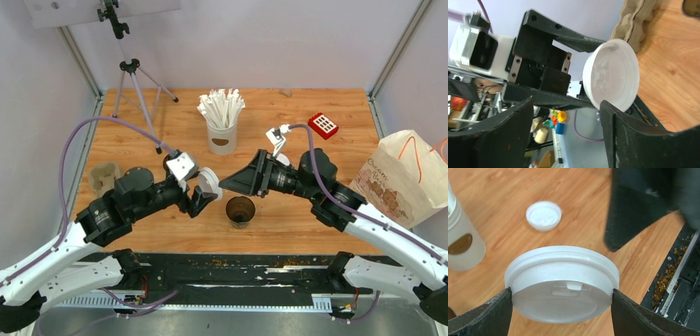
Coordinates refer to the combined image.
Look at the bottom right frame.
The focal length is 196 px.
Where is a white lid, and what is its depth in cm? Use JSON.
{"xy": [561, 283], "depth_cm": 12.0}
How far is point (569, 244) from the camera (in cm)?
49.3
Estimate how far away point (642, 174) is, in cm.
13.8
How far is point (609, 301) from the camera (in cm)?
13.9
